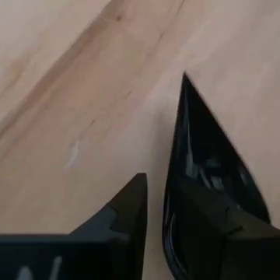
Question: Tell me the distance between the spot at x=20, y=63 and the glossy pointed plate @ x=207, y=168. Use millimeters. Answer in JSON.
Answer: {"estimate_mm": 101}

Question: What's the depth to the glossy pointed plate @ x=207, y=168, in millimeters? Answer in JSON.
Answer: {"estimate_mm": 108}

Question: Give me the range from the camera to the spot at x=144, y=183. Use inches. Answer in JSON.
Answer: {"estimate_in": 3.7}

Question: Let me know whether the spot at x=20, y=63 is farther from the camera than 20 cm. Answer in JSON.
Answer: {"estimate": false}

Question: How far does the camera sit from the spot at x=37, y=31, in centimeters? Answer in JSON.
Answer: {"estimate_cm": 12.7}

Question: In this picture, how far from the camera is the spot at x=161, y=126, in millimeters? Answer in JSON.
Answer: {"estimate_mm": 127}

